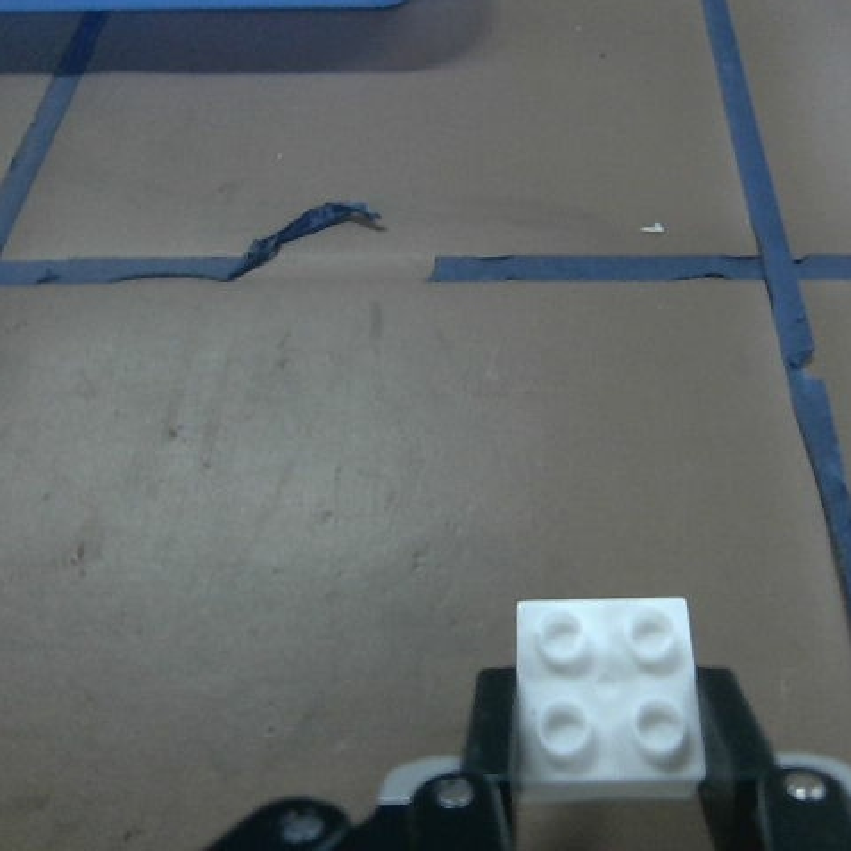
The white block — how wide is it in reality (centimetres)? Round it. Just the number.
3

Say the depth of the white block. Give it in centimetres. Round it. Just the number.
14

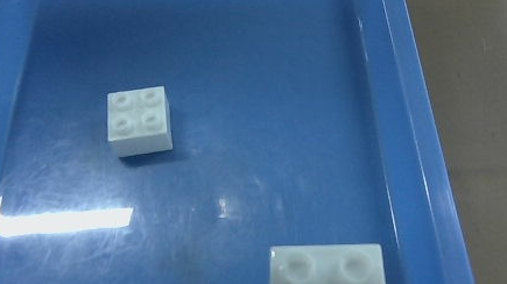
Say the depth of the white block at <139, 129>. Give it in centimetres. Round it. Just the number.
30

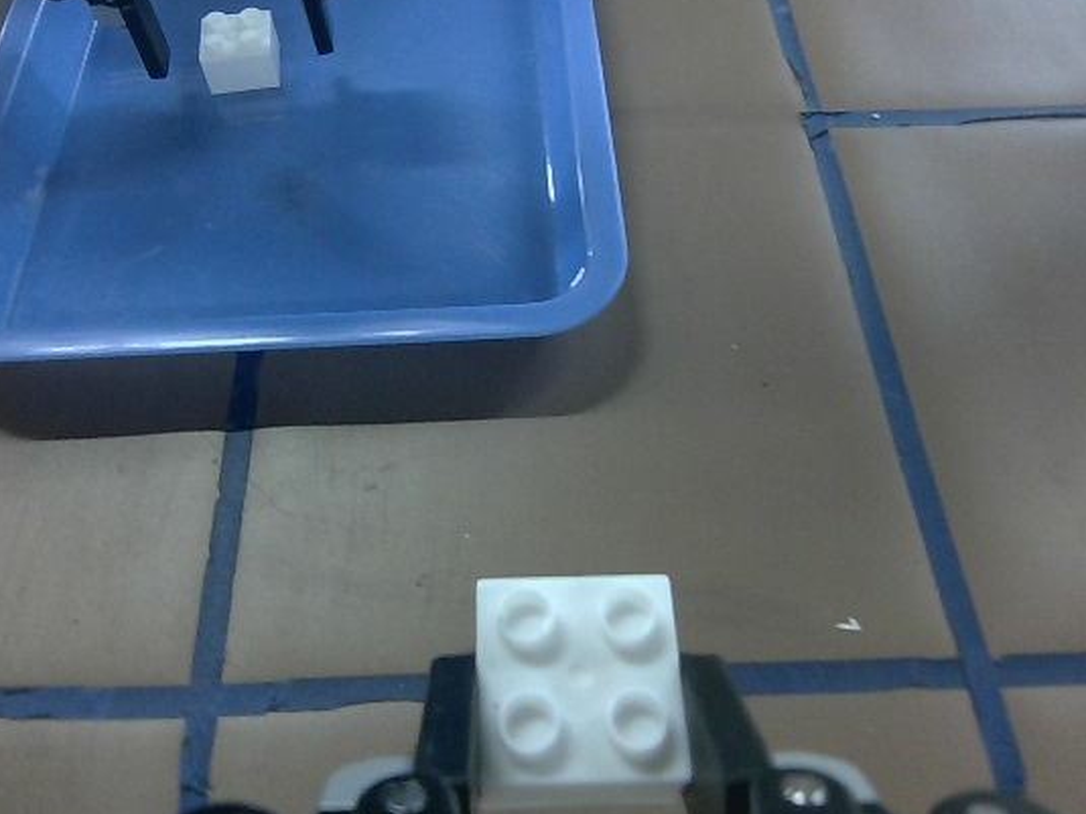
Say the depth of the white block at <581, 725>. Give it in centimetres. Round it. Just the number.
14

